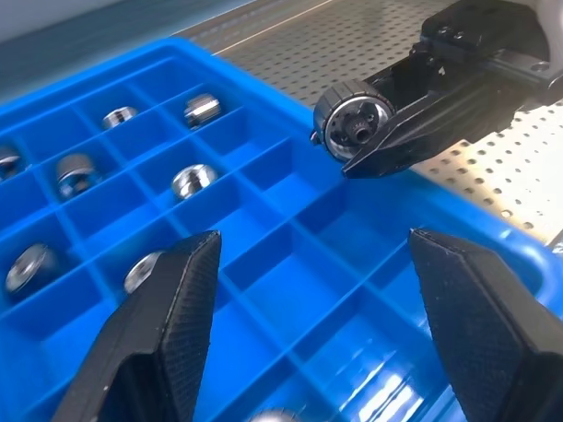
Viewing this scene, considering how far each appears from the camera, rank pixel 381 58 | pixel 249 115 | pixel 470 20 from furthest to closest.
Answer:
pixel 381 58 > pixel 249 115 > pixel 470 20

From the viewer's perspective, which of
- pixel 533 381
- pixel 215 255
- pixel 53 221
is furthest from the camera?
pixel 53 221

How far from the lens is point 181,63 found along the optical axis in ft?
1.115

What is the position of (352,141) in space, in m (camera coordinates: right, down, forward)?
(0.034, -0.034, 0.176)

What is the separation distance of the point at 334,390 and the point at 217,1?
21.96 inches

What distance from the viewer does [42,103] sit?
0.297m

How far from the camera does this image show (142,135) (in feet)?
0.996

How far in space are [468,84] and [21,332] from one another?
254 millimetres

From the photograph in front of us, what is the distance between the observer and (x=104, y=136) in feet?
0.942

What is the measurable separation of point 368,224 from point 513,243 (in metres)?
0.087

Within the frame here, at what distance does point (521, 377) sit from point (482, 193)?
0.240 m

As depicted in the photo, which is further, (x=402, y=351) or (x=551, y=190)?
(x=551, y=190)

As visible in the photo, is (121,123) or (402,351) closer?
(402,351)

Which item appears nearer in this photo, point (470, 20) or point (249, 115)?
point (470, 20)

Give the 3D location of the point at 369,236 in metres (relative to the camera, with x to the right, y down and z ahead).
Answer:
(0.056, 0.016, 0.232)

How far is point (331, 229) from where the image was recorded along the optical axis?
23.9cm

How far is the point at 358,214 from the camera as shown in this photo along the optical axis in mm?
241

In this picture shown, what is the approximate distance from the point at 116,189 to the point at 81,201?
0.024 metres

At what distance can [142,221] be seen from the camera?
0.259 meters

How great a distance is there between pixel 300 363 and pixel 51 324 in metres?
0.146

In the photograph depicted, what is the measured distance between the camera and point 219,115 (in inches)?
12.44

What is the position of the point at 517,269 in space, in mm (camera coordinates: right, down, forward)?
(109, 27, 167)

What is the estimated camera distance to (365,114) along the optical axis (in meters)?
0.176
